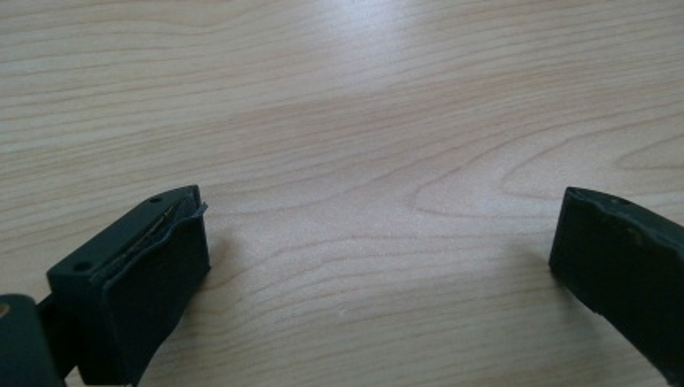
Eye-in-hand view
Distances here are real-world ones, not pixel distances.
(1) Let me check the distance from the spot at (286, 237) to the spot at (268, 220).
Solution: 0.8 centimetres
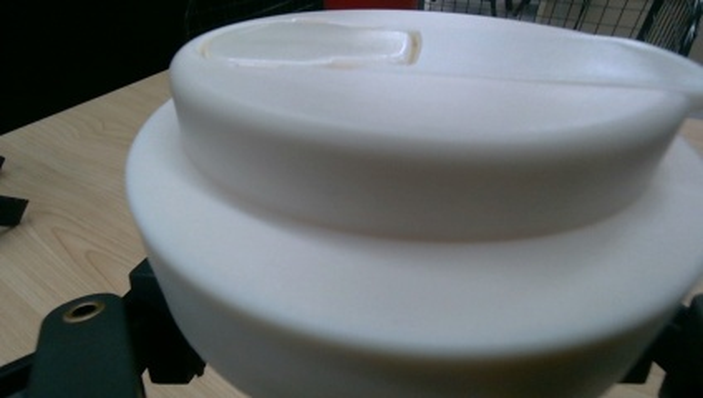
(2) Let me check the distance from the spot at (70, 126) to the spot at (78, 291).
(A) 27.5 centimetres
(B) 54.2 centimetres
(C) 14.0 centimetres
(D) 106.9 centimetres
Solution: A
